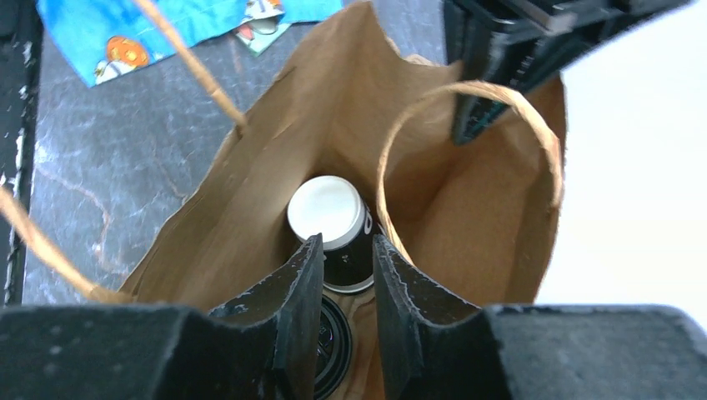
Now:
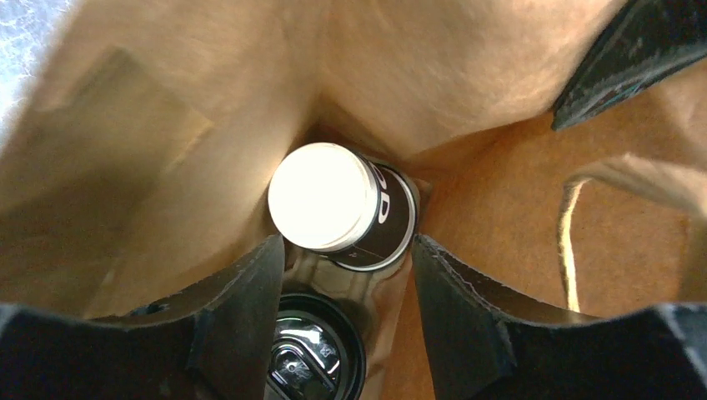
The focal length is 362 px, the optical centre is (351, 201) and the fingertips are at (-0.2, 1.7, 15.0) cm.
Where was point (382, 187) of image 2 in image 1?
[366, 207]
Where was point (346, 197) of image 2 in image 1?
[340, 212]
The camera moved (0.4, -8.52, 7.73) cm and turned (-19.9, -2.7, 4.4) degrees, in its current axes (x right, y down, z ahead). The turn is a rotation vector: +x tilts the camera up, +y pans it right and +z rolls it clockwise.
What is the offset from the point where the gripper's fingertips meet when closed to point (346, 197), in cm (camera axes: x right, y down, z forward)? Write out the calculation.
Same point in image 1: (340, 212)
Lens distortion: small
Without the rotation = (340, 212) rotated by (19.9, 2.7, -4.4) degrees = (353, 83)
Disparity in y = 83 - 197 = -114 px
Pixels from centre = 83 - 201 = -118 px
Depth = (focal length * move down - pixels from centre * move ahead) / disparity = (362 * (-8.52) - (-118) * 7.73) / (-114) = (-3084.24 - (-912.14)) / (-114) = -2172.1 / (-114) = 19.1 cm
Right of the camera = (x - centre x) * depth / focal length = (346 - 351) * 19.1 / 362 = -0.3 cm
Down from the camera = (y - centre y) * depth / focal length = (197 - 201) * 19.1 / 362 = -0.2 cm
From the fingertips = (right, down, depth) - fingertips = (-0.3, -0.2, 19.1) - (-0.2, 1.7, 15.0) = (-0.1, -1.9, 4.1) cm
Would closing now pinch that exact spot? no
